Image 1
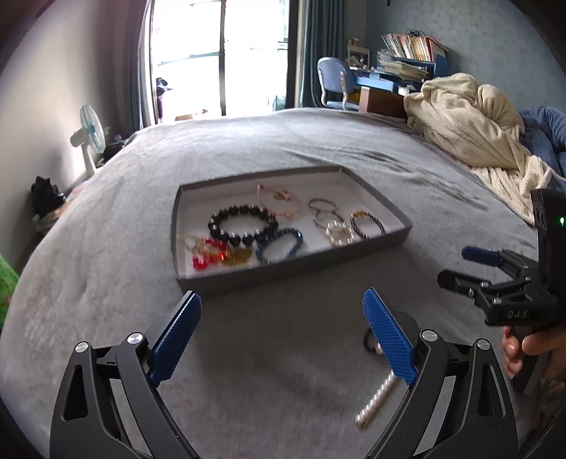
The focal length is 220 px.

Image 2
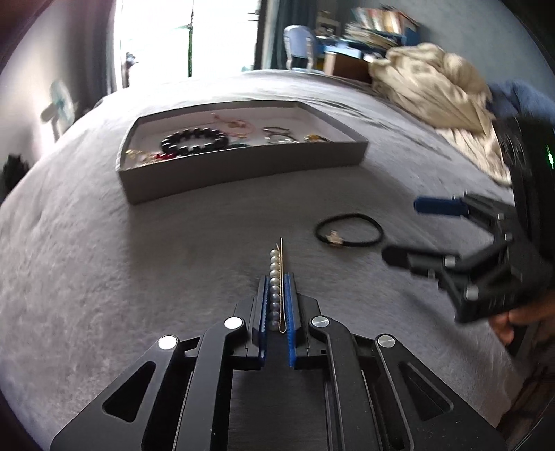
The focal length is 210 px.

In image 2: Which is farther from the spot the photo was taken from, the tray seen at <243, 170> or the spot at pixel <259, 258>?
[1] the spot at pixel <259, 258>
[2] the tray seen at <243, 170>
2
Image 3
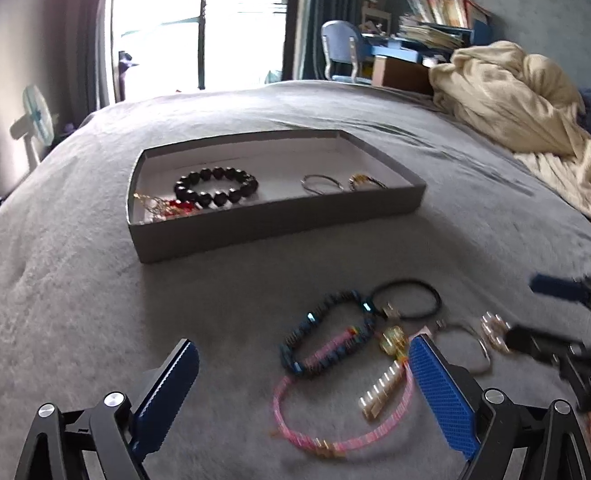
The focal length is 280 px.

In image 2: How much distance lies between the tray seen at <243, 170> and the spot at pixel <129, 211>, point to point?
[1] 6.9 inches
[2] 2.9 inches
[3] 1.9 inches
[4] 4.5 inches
4
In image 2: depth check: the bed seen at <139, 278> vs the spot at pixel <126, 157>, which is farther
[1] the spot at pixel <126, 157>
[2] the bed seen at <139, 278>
1
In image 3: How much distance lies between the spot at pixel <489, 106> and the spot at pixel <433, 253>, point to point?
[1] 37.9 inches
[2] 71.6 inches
1
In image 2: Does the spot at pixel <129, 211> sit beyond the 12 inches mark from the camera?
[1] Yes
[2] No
2
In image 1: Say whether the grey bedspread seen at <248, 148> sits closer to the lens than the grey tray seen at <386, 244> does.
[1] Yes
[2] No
2
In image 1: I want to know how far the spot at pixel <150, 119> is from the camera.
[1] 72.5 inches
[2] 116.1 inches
1
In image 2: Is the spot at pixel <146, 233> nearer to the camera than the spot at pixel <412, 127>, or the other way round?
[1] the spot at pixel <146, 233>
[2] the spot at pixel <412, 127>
1
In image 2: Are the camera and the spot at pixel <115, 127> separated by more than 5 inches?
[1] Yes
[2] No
1
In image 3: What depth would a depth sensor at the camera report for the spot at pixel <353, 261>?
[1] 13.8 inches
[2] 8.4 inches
2
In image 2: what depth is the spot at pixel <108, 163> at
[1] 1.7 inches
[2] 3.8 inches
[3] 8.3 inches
3
